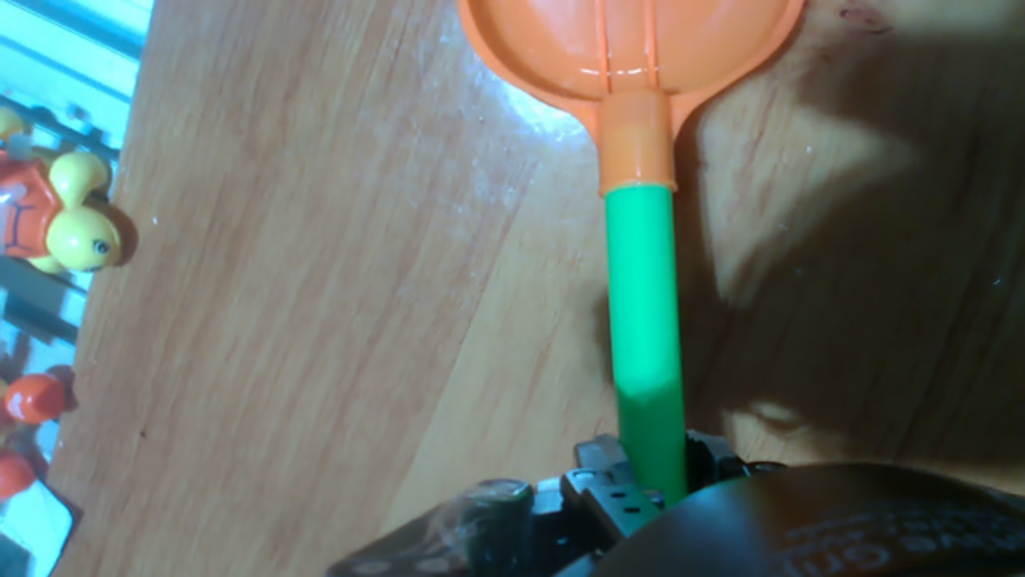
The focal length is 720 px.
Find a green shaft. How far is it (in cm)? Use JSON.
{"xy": [638, 205], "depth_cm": 18.6}
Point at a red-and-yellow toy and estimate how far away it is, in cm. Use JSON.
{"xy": [61, 234], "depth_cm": 29.6}
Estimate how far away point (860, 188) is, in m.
0.257
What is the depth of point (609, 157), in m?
0.193
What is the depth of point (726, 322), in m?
0.278
